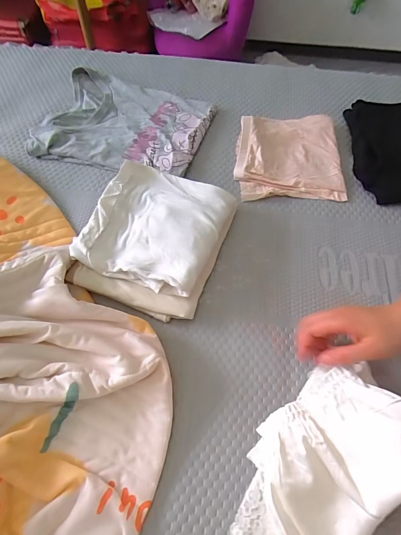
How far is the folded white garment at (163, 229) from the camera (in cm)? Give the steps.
Edge pixels: (181, 177), (124, 279)
Real span ~ 18.0 cm
Span in the image = sqrt((181 - 124)**2 + (279 - 177)**2) = 117 px
Focal length ~ 310 px
Distance from the camera = focal length * real span / span in the image = 310 * 18.0 / 117 = 47.7 cm
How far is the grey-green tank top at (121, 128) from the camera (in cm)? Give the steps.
Edge pixels: (29, 129), (184, 174)
Real span ~ 33.1 cm
Span in the image = sqrt((184 - 29)**2 + (174 - 129)**2) = 161 px
Distance from the camera = focal length * real span / span in the image = 310 * 33.1 / 161 = 63.7 cm
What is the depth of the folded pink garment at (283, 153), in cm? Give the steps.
Edge pixels: (233, 174), (343, 174)
Real span ~ 21.7 cm
Span in the image = 343 - 233 = 110 px
Distance from the camera = focal length * real span / span in the image = 310 * 21.7 / 110 = 61.2 cm
